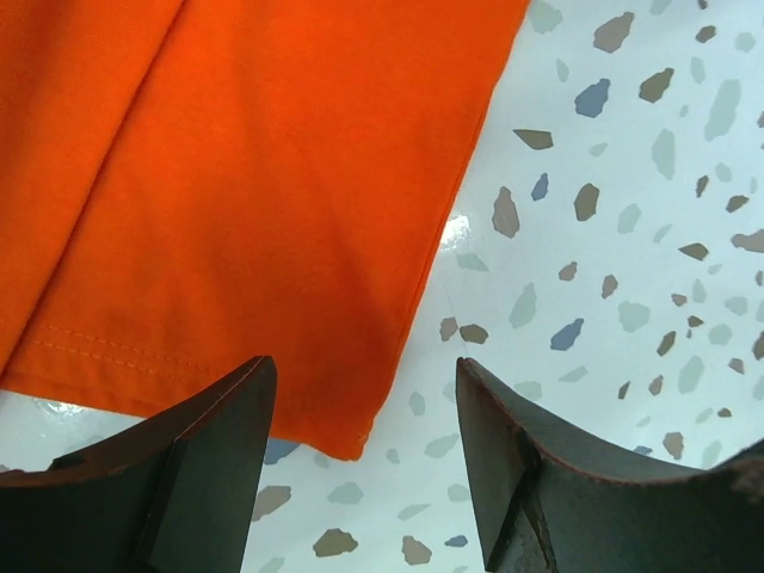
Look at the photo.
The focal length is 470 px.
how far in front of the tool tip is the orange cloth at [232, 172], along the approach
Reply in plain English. 5.4 centimeters in the pointing direction.
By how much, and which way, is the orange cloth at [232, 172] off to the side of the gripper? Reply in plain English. Best guess: 4.5 centimeters to the left.
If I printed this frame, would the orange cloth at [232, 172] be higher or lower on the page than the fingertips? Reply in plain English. In the frame, the orange cloth at [232, 172] appears higher than the fingertips.
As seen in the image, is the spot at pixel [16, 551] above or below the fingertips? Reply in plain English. The spot at pixel [16, 551] appears below the fingertips in the image.
